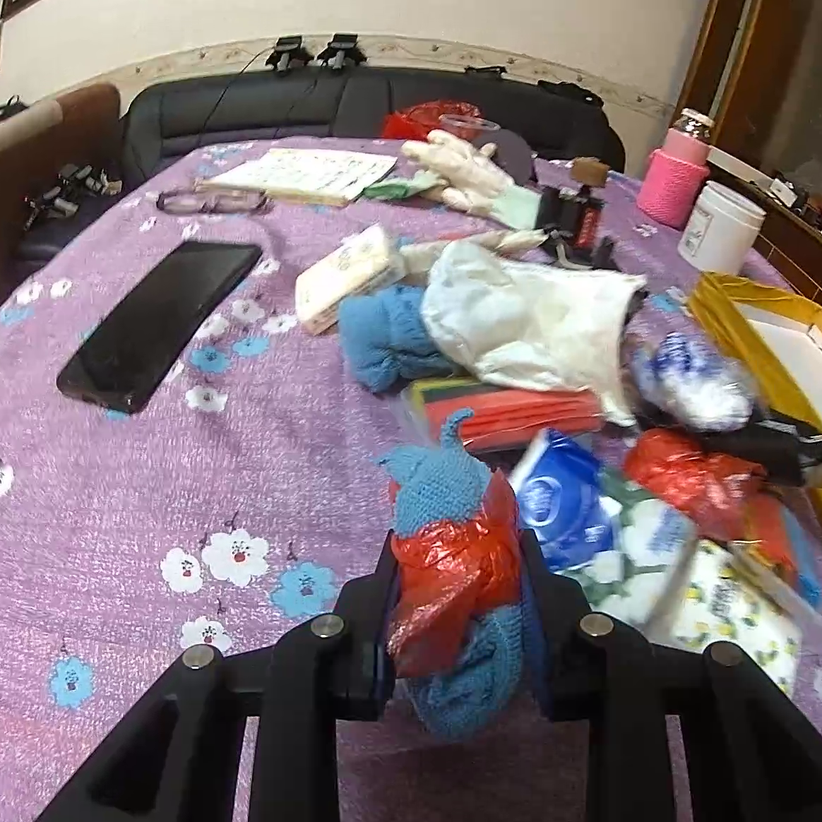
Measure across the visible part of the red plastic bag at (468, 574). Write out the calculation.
Physical size ≈ 2.7 cm
Edges: (399, 574), (519, 574)
Size in the image = 519 - 399 = 120 px
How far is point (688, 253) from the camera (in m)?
0.453
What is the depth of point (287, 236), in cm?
31.8
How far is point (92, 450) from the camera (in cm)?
15.7
